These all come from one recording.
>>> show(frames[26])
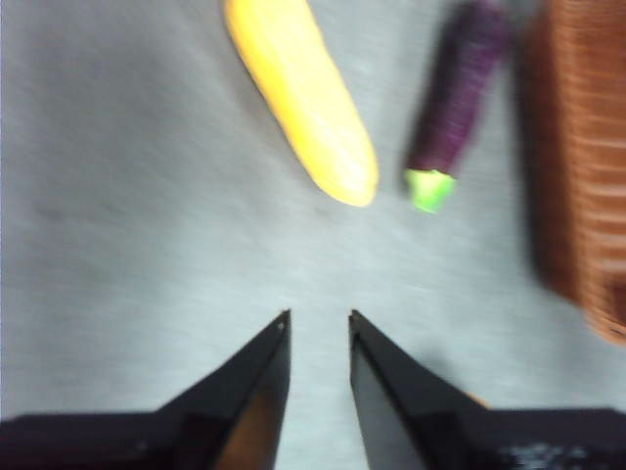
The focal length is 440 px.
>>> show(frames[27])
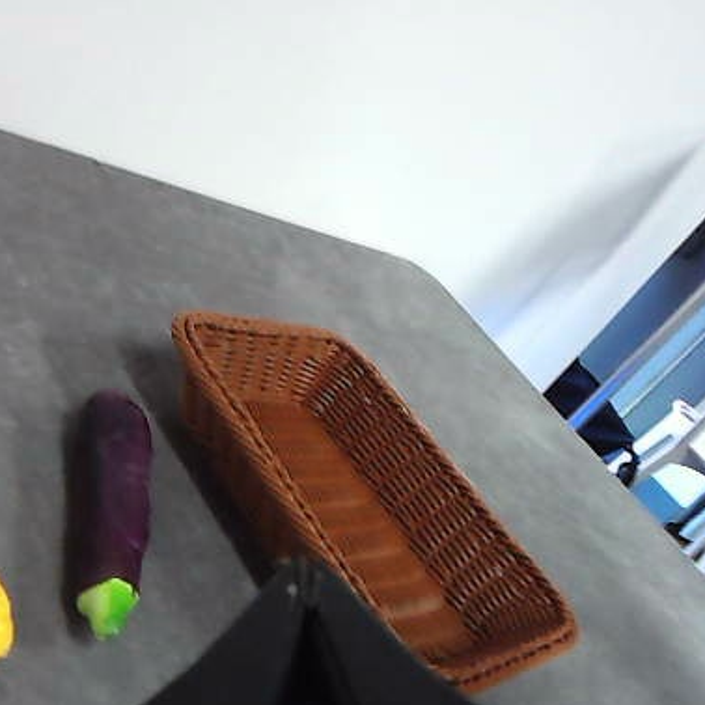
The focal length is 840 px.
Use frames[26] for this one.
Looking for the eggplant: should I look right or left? right
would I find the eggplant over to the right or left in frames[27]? left
